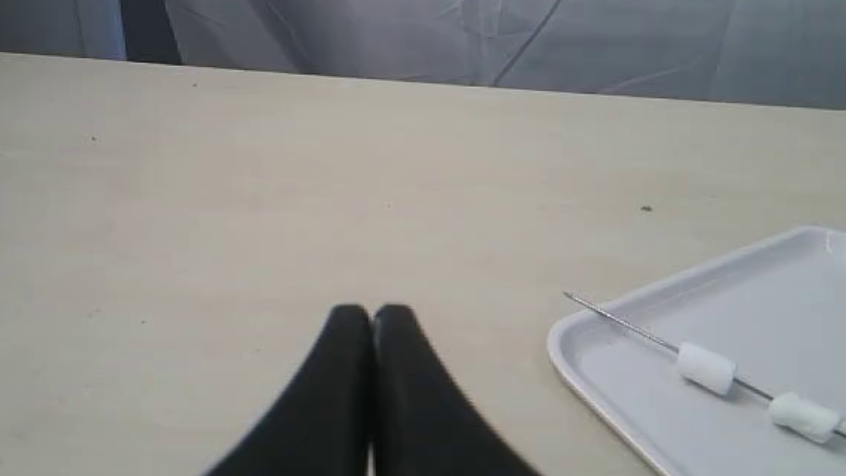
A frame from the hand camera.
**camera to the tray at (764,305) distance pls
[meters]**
0.428 metres

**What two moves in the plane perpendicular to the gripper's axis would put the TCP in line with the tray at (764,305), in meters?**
0.228 metres to the right, 0.156 metres down

